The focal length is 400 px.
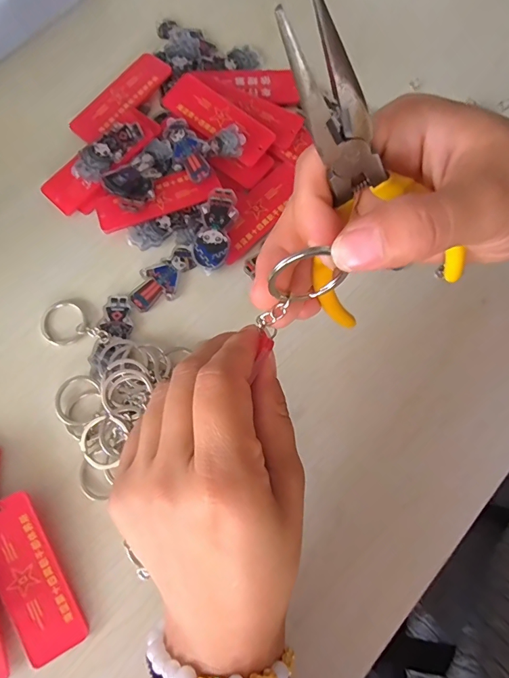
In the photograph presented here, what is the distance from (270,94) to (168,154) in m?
0.09

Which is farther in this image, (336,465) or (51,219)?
(51,219)

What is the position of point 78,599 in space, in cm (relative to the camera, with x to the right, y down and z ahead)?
(-9.3, 13.8, 21.4)

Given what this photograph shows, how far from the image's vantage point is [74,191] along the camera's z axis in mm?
276

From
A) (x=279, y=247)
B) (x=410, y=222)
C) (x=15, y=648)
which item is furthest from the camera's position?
(x=15, y=648)

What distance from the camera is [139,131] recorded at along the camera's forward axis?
28.1cm

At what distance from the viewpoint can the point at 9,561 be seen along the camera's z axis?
210 mm

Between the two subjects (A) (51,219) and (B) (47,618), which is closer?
(B) (47,618)

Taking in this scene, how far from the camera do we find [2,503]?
214 mm

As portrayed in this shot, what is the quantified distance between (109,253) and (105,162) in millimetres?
64

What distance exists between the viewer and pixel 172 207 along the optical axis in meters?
0.27

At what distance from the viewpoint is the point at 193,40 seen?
31.1cm

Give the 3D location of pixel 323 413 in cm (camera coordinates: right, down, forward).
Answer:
(4.2, 4.5, 24.4)

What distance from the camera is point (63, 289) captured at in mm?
263

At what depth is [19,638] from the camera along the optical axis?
0.672ft

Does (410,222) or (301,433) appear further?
(301,433)

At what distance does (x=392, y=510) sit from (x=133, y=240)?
0.23 metres

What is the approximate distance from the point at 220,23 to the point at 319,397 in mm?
312

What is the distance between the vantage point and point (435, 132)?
0.438 ft

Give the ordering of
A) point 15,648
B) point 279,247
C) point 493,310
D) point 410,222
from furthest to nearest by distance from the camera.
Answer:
1. point 493,310
2. point 15,648
3. point 279,247
4. point 410,222

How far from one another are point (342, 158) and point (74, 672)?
0.877 ft

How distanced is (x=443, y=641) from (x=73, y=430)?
34.5 centimetres

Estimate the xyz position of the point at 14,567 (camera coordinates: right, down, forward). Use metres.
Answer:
(-0.125, 0.119, 0.211)
